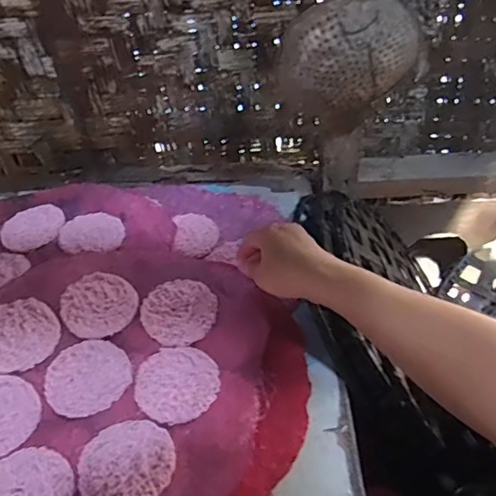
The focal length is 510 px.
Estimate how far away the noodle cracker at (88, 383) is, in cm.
49.8
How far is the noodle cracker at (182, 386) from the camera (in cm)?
49.1
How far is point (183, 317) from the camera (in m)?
0.543
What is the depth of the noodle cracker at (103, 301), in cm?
55.0
